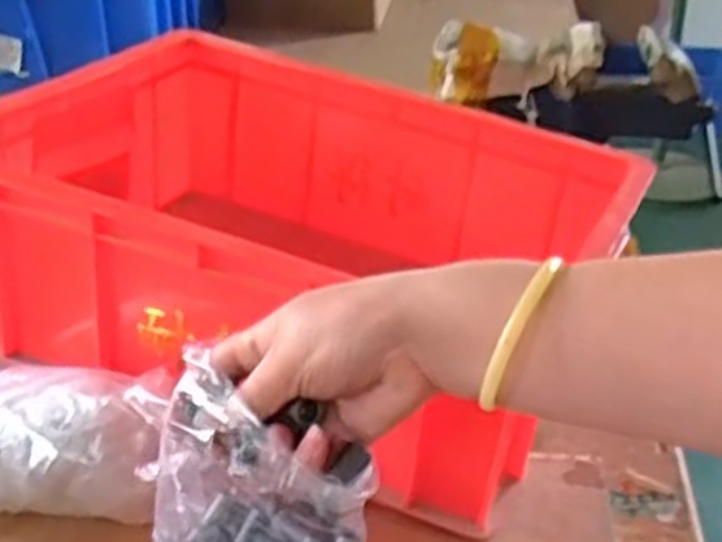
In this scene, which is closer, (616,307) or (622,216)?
(616,307)

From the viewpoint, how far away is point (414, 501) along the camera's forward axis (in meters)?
0.582

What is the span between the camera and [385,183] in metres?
0.817

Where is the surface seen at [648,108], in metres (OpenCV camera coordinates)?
(0.306, -0.173, 1.060)

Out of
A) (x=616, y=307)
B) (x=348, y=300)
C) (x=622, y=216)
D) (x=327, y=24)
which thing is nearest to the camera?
(x=616, y=307)

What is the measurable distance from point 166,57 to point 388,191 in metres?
0.202

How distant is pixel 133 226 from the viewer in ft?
1.867

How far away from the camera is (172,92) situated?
2.811 ft

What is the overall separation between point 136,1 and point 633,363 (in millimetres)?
1013

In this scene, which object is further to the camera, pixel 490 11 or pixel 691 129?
pixel 490 11

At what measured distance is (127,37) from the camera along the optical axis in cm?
127.6

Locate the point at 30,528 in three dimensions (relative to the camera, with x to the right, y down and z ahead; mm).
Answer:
(-184, 144, 585)

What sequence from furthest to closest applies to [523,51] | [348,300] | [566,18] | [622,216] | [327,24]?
[566,18] > [327,24] > [523,51] > [622,216] > [348,300]

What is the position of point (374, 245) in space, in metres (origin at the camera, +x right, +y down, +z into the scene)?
(0.012, -0.021, 0.846)

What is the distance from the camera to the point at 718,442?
0.387 m

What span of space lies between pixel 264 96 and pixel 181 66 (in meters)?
0.070

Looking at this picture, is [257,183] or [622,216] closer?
[622,216]

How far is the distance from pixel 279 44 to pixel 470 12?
0.459m

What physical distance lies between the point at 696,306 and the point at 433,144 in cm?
43.0

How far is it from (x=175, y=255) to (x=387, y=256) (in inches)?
11.71

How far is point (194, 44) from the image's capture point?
833 millimetres

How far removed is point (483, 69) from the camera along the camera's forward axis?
1.023 m

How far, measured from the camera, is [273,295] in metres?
0.564
